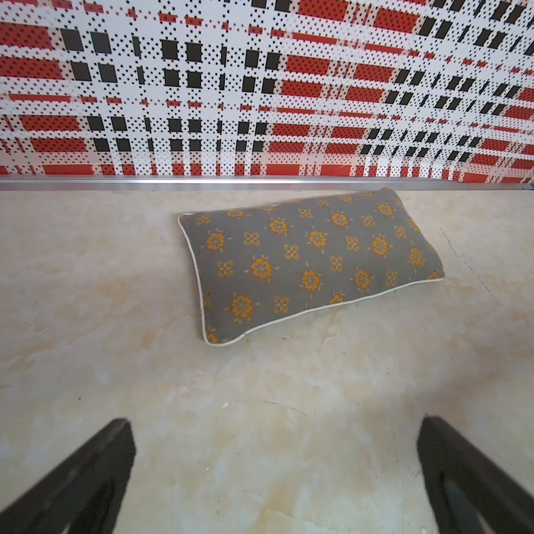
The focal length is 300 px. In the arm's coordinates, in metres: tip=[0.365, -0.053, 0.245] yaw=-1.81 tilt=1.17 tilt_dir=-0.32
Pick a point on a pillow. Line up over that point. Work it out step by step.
Pillow: at (309, 258)
Going straight down, the gripper lands at: (226, 495)
Offset right in the picture ≈ 0.077 m
Offset up in the picture ≈ 0.223 m
Picture right, in the arm's axes = (cos(yaw), sin(yaw)) = (cos(-1.81), sin(-1.81)) = (-0.237, -0.972)
Picture up, in the arm's axes = (-sin(yaw), cos(yaw)) = (0.972, -0.237)
Move = offset right × picture right + offset up × picture up = 0.077 × (-0.237, -0.972) + 0.223 × (0.972, -0.237) = (0.199, -0.128) m
Goal = tip + move = (0.365, -0.053) + (0.199, -0.128) = (0.564, -0.181) m
Length of the move = √(0.199² + (-0.128)²) = 0.237 m
Lined up already (within 0.02 m)? 0.237 ≥ 0.02, so no
